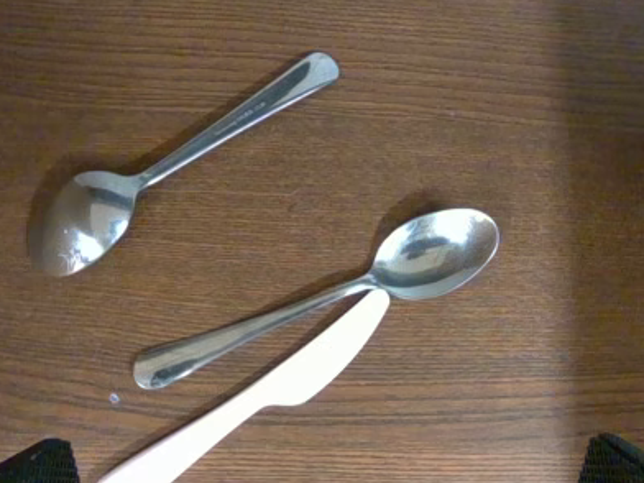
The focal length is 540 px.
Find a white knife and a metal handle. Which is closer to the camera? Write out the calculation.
White knife: pixel (140, 478), depth ~ 25.9 cm
Metal handle: pixel (311, 73), depth ~ 28.7 cm
Comparison: 25.9 < 28.7
Closer: white knife
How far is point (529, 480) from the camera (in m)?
0.271
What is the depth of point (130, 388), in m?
0.265
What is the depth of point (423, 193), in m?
0.285
